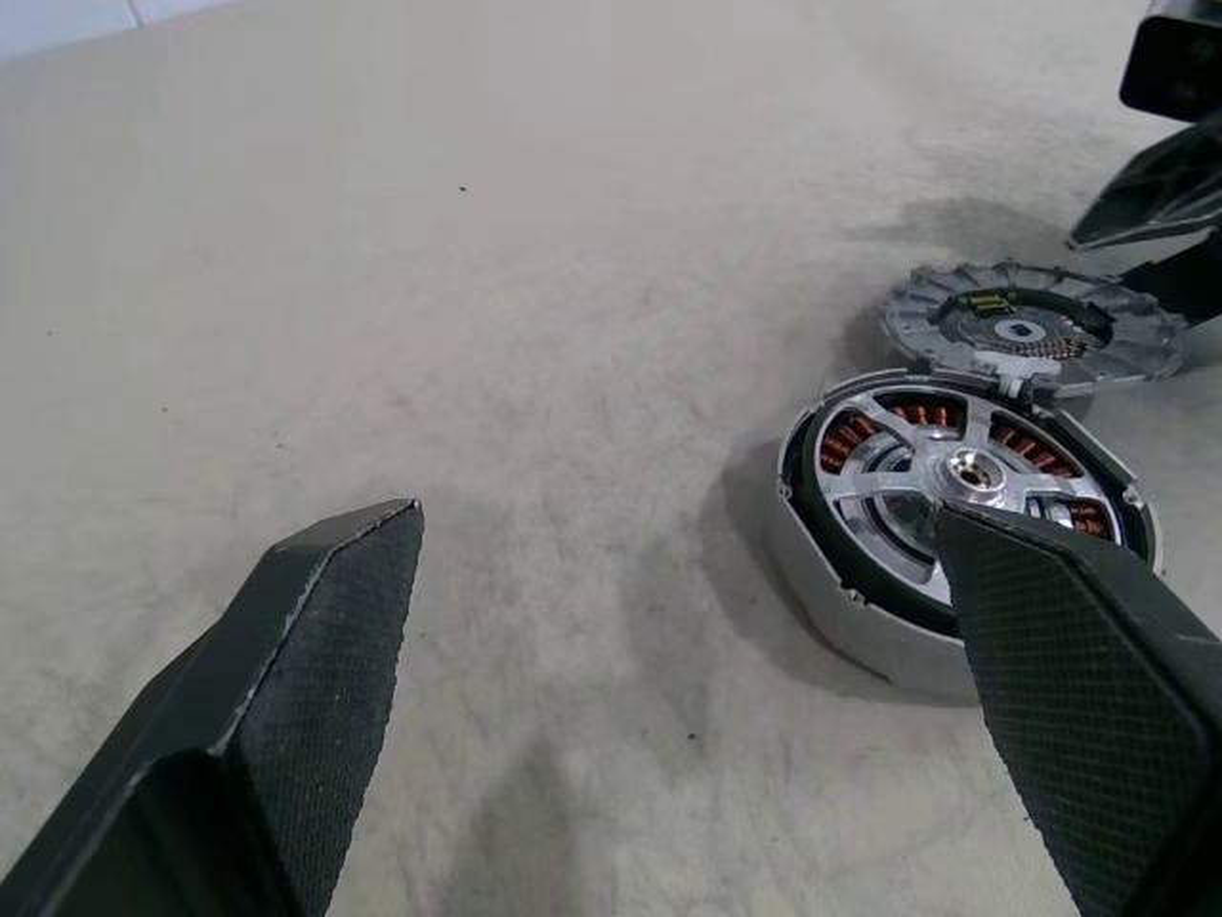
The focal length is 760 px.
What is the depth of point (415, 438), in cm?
24.9
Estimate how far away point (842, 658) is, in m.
0.19
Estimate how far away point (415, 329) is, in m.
0.29
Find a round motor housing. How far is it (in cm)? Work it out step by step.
Position in the image: (892, 444)
Edge pixels: (807, 612), (1075, 423)
Span in the image = √((1075 − 807)² + (612 − 423)²) = 328 px
Physical span ≈ 8.7 cm
Depth = focal length × physical span / span in the image = 760 × 8.7 / 328 = 20.2 cm
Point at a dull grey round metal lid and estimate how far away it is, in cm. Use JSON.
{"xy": [1083, 333], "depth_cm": 23.1}
